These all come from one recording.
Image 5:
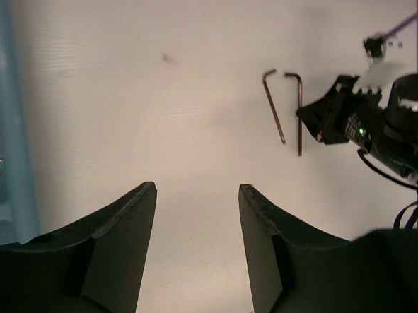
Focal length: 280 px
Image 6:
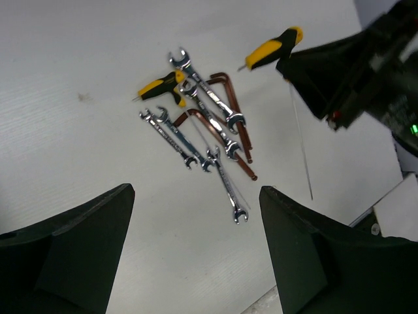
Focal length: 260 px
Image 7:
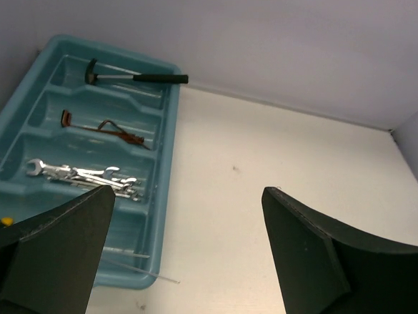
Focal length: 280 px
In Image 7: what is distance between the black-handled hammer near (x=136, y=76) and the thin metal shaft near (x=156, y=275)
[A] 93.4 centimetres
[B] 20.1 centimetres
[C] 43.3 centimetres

[C]

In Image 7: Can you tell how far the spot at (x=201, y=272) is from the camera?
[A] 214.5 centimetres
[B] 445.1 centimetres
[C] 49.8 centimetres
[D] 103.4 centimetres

[C]

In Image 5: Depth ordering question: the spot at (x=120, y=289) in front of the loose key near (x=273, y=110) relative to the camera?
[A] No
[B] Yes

[B]

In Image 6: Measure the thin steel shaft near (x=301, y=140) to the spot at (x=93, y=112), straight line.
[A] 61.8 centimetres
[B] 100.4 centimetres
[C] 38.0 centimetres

[C]

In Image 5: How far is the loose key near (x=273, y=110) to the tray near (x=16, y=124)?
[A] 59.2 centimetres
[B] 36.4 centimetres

[B]

